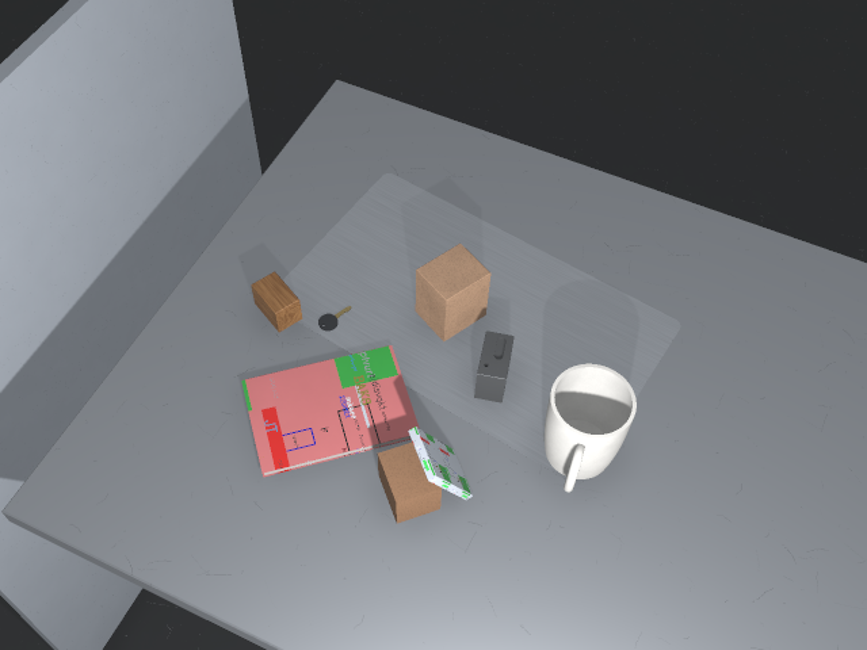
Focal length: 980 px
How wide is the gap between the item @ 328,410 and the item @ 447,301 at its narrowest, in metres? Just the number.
0.06
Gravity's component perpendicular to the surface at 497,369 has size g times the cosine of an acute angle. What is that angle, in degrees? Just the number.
0
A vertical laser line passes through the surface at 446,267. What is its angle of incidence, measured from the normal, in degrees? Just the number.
0
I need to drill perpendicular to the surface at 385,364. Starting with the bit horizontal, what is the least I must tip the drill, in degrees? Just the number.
90
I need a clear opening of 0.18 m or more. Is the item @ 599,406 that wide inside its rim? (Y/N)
N
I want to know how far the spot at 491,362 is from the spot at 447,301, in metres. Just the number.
0.09
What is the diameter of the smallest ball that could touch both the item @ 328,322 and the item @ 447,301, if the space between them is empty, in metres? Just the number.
0.08
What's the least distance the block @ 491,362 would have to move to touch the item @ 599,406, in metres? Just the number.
0.06
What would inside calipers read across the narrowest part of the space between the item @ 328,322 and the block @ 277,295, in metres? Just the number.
0.02
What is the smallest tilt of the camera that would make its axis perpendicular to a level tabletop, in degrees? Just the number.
34
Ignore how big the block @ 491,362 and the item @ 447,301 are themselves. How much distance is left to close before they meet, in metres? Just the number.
0.04
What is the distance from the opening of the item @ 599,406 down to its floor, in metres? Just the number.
0.11
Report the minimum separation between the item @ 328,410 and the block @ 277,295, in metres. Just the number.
0.06
